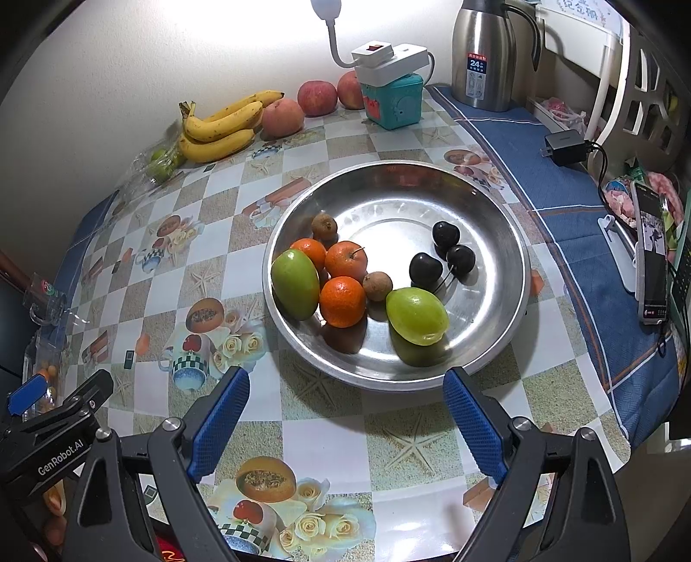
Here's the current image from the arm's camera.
If you could just squeeze the small tan round fruit seen at (378, 283) through an opening, would the steel bowl seen at (385, 205) make it through that same opening?
No.
If someone subtracted the length of the green fruit seen at (416, 313) from the length of the steel bowl seen at (385, 205) and got a positive number, did they make an error?
No.
